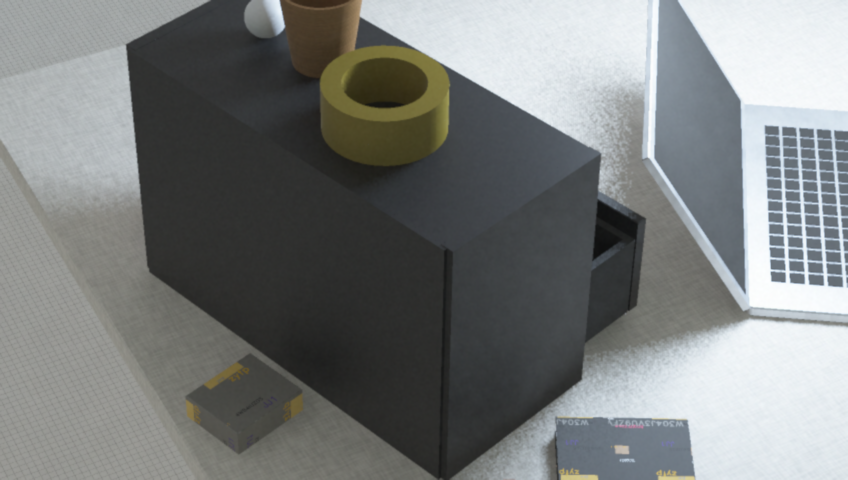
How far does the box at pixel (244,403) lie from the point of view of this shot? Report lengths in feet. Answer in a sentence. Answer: The camera sees the box at pixel (244,403) at a depth of 6.2ft.
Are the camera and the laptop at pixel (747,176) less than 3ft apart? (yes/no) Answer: No.
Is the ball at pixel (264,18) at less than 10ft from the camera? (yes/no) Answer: Yes.
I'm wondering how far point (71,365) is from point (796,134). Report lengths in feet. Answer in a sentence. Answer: The segment joining point (796,134) and point (71,365) has a length of 3.7ft.
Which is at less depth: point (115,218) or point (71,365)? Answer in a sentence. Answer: In this photo, of point (115,218) and point (71,365), the one closer to the camera is point (115,218).
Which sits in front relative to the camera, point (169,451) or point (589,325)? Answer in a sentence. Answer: For point (169,451) versus point (589,325), closer to the camera is point (589,325).
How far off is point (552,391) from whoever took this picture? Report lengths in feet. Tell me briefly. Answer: In camera coordinates, point (552,391) has a depth of 6.4ft.
